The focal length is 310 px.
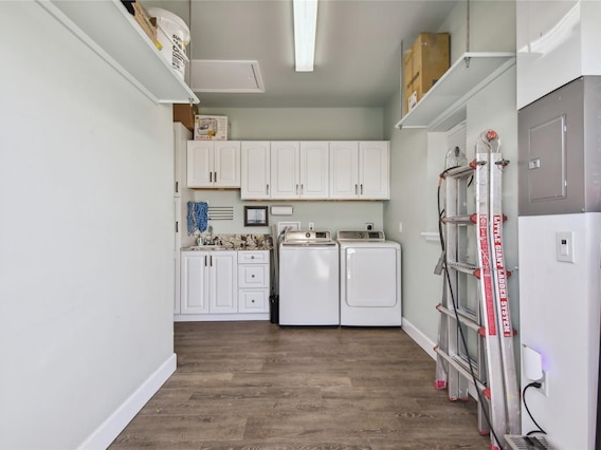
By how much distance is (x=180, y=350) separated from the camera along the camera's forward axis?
2.77 metres

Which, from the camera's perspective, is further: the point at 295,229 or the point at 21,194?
the point at 295,229

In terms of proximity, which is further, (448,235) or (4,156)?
(448,235)

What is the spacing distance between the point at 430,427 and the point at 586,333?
100cm

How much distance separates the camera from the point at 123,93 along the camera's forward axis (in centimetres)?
168

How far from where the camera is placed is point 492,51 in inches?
69.6

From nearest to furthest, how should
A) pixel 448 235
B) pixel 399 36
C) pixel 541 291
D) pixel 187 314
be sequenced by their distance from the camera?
pixel 541 291, pixel 448 235, pixel 399 36, pixel 187 314

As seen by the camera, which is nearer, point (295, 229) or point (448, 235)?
point (448, 235)

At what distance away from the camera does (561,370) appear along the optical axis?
3.93 ft

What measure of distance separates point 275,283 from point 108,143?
270cm

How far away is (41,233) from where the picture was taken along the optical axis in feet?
3.83

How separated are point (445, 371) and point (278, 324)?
1.87 m

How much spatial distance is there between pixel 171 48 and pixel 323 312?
2730 millimetres

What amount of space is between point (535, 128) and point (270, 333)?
2782mm

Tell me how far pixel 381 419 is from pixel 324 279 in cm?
171

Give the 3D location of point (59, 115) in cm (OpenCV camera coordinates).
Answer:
(-99, -45, 125)

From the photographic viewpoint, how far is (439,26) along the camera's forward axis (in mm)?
2361

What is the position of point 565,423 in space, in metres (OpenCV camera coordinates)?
(1.01, 0.76, 1.17)

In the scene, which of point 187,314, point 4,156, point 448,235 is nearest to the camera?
point 4,156

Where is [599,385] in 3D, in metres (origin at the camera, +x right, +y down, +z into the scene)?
(0.98, 0.52, 1.01)

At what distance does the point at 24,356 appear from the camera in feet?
3.57

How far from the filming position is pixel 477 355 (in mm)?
1757

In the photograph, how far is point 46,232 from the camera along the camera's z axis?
119cm
